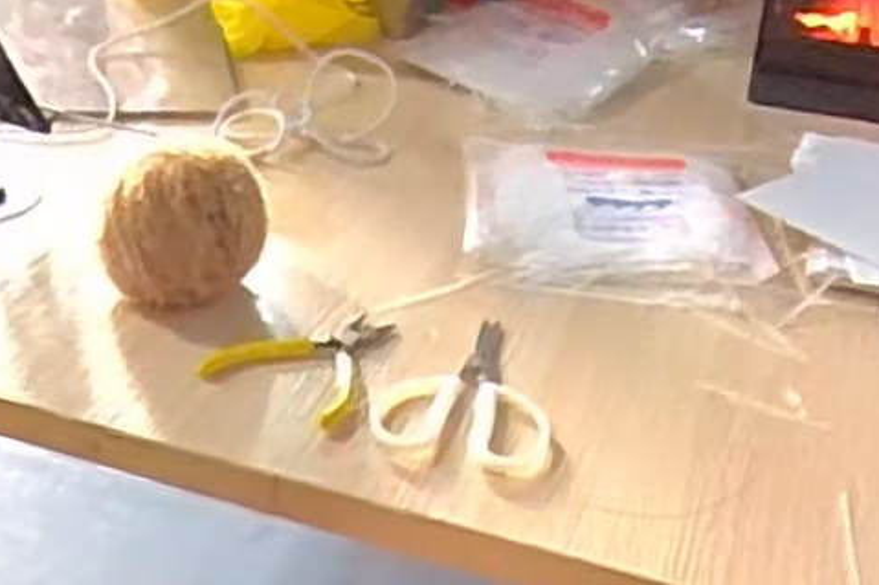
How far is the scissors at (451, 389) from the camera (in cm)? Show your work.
Edges: (368, 423), (552, 423)
Physical size across the line of sight ≈ 10.2 cm
Size in the image = 552 − 368 = 184 px
Focal length ≈ 1290 px
Distance = focal length × physical size / size in the image = 1290 × 10.2 / 184 = 71.5 cm
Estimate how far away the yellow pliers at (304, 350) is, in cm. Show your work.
Edges: (209, 353), (353, 411)
Physical size across the line of sight ≈ 8.7 cm
Size in the image = √((353 − 209)² + (411 − 353)²) = 155 px
Distance = focal length × physical size / size in the image = 1290 × 8.7 / 155 = 72.4 cm
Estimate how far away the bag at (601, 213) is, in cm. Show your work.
Edges: (463, 225), (773, 253)
Physical size across the line of sight ≈ 21.9 cm
Size in the image = √((773 − 463)² + (253 − 225)²) = 311 px
Distance = focal length × physical size / size in the image = 1290 × 21.9 / 311 = 90.8 cm
